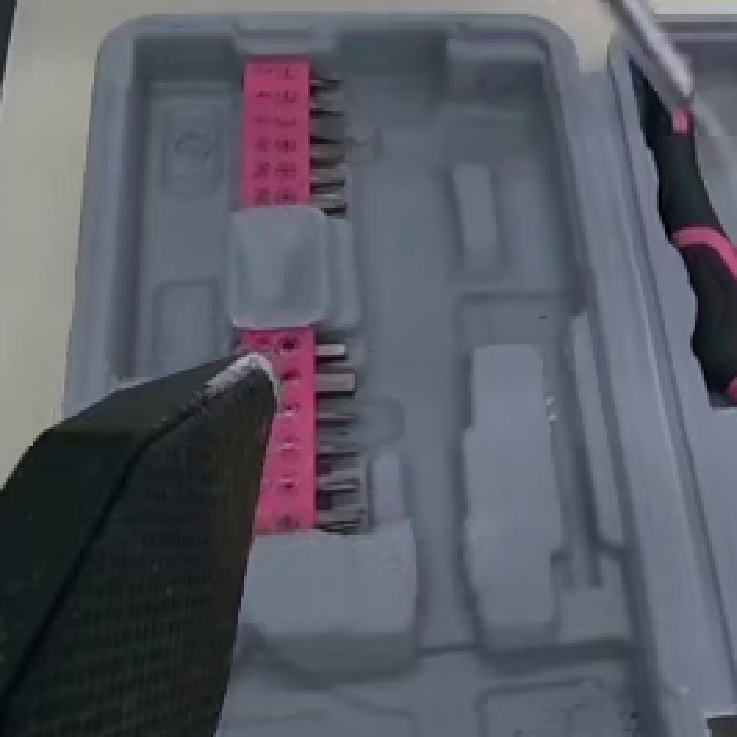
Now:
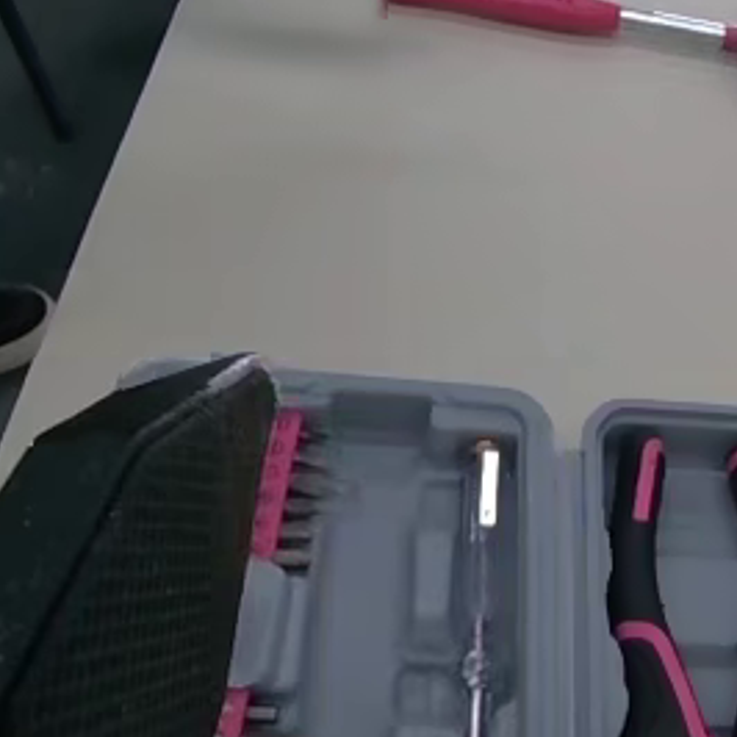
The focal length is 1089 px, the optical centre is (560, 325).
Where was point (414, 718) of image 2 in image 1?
[484, 342]
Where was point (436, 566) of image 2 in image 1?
[477, 198]
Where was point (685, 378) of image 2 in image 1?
out of view
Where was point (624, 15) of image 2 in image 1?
out of view
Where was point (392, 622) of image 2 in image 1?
[442, 257]
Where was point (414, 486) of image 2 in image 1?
[439, 122]
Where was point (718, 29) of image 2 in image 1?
out of view
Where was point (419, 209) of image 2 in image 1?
out of view
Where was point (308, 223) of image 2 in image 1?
out of view
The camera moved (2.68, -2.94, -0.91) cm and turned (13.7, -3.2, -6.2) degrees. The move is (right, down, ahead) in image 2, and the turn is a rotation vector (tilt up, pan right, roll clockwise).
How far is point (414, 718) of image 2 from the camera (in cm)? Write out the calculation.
Same point in image 1: (484, 342)
Lens distortion: small
Corrected for the turn = (484, 342) rotated by (-13.7, 3.2, 6.2) degrees = (528, 602)
Shift in y = 602 - 718 = -116 px
Pixels from centre = 602 - 325 = 277 px
Depth = (focal length * move down - pixels from centre * move ahead) / shift = (1089 * (-2.94) - 277 * (-0.91)) / (-116) = (-3201.66 - (-252.07)) / (-116) = -2949.59 / (-116) = 25.4 cm
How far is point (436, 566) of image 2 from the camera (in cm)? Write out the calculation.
Same point in image 1: (477, 198)
Lens distortion: small
Corrected for the turn = (477, 198) rotated by (-13.7, 3.2, 6.2) degrees = (538, 454)
Shift in y = 454 - 566 = -112 px
Pixels from centre = 454 - 325 = 129 px
Depth = (focal length * move down - pixels from centre * move ahead) / shift = (1089 * (-2.94) - 129 * (-0.91)) / (-112) = (-3201.66 - (-117.39)) / (-112) = -3084.27 / (-112) = 27.5 cm
